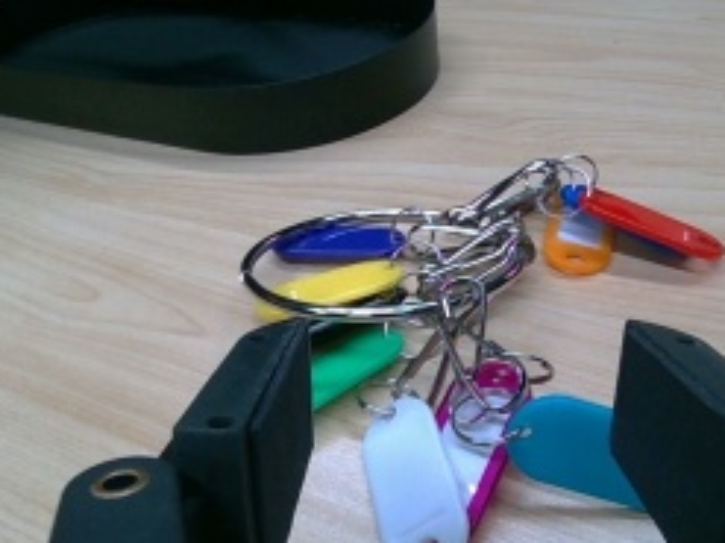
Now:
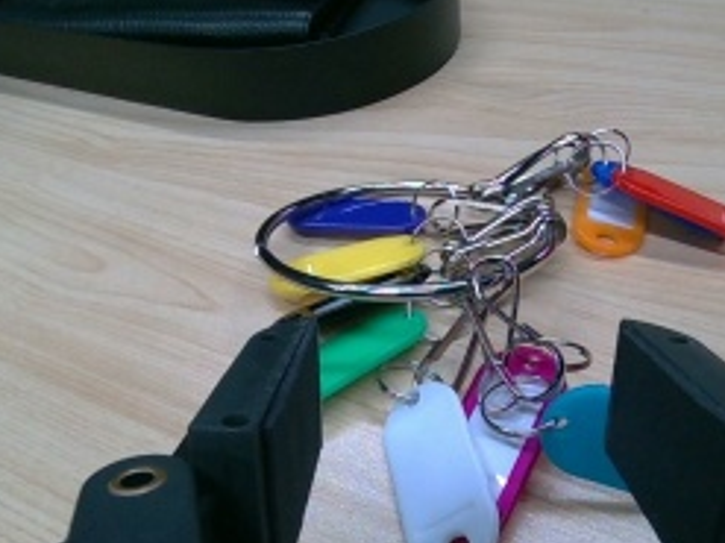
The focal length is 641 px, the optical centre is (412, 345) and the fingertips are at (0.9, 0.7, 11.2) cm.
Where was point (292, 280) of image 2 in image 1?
[275, 305]
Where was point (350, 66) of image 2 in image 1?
[334, 99]
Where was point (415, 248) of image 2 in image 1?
[393, 271]
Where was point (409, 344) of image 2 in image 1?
[386, 363]
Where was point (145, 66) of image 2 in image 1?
[137, 104]
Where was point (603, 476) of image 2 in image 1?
[570, 482]
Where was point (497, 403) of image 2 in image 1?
[466, 415]
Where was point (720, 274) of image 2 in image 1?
[683, 289]
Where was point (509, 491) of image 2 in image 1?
[478, 498]
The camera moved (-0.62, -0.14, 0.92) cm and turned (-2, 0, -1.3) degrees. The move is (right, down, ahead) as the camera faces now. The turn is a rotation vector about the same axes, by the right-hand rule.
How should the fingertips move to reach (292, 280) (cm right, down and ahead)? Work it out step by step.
Same point in image 1: (275, 305)
Lens distortion: small
Corrected for the turn = (275, 305) rotated by (2, 0, 1.3) degrees = (276, 279)
Disparity in x = 276 - 292 = -16 px
Pixels from centre = 276 - 412 = -136 px
Depth = (focal length · move right - pixels from centre · move ahead) / disparity = (641 · (-0.62) - (-136) · 0.92) / (-16) = (-397.42 - (-125.12)) / (-16) = -272.3 / (-16) = 17.0 cm
Right of the camera = (x - centre x) · depth / focal length = (292 - 412) · 17.0 / 641 = -3.2 cm
Down from the camera = (y - centre y) · depth / focal length = (280 - 345) · 17.0 / 641 = -1.7 cm
Offset = (right, down, depth) - fingertips = (-3.2, -1.7, 17.0) - (0.9, 0.7, 11.2) = (-4.1, -2.4, 5.8) cm
Would closing now pinch that exact spot? no
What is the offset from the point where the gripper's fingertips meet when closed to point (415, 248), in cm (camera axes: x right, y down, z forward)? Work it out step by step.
Same point in image 1: (393, 271)
Lens distortion: small
Corrected for the turn = (393, 271) rotated by (2, 0, 1.3) degrees = (395, 248)
Disparity in x = 395 - 415 = -20 px
Pixels from centre = 395 - 412 = -17 px
Depth = (focal length · move right - pixels from centre · move ahead) / disparity = (641 · (-0.62) - (-17) · 0.92) / (-20) = (-397.42 - (-15.64)) / (-20) = -381.78 / (-20) = 19.1 cm
Right of the camera = (x - centre x) · depth / focal length = (415 - 412) · 19.1 / 641 = 0.1 cm
Down from the camera = (y - centre y) · depth / focal length = (248 - 345) · 19.1 / 641 = -2.9 cm
Offset = (right, down, depth) - fingertips = (0.1, -2.9, 19.1) - (0.9, 0.7, 11.2) = (-0.8, -3.6, 7.9) cm
Would closing now pinch that exact spot? no
